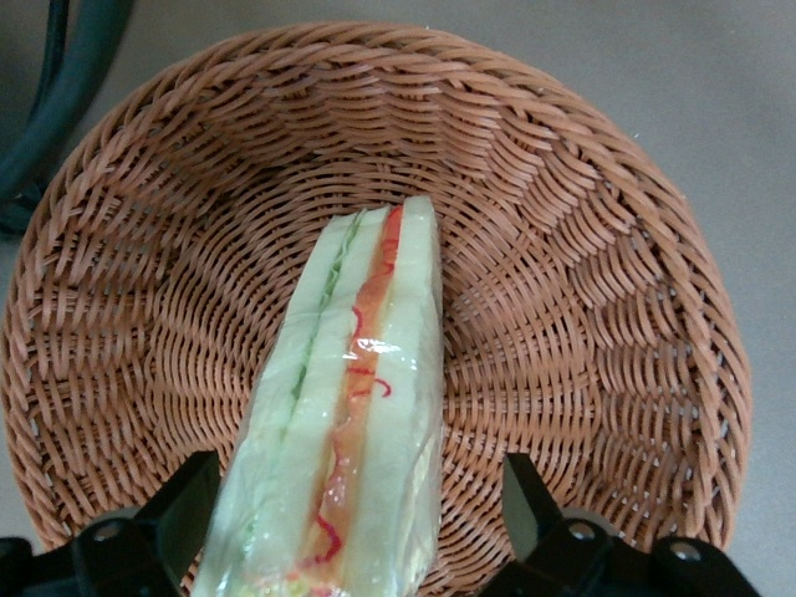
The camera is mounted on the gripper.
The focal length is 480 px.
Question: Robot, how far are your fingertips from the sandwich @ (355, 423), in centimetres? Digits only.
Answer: 3.8

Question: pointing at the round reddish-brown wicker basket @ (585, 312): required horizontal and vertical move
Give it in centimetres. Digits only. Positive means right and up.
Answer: [9.1, 4.1]

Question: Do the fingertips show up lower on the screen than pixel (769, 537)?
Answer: no

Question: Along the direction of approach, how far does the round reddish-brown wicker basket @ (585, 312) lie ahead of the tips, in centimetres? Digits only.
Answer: 4.9

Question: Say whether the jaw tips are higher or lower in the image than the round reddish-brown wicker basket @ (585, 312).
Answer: lower

